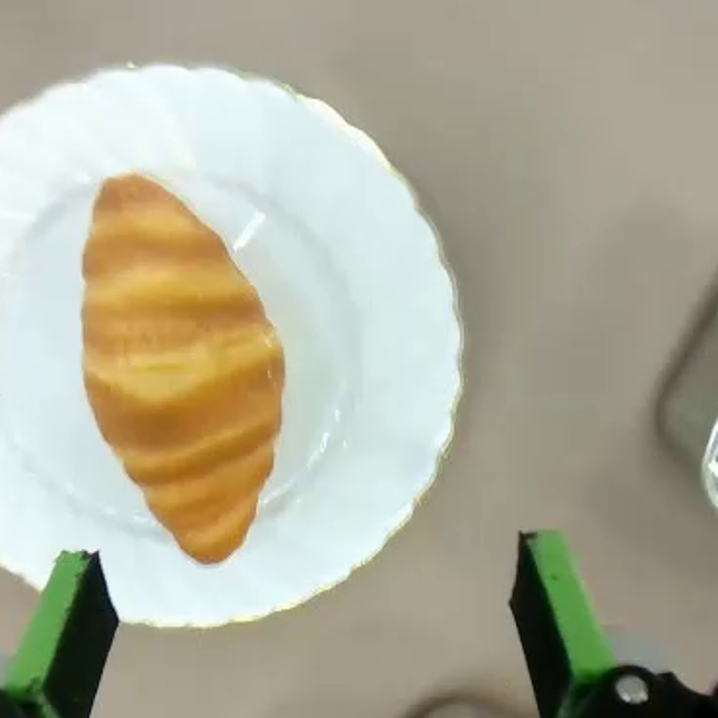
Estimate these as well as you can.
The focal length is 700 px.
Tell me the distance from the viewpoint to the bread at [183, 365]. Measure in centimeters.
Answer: around 22.4 centimeters
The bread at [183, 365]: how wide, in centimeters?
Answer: around 7.0 centimeters
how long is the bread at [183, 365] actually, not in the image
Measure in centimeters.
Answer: around 12.9 centimeters
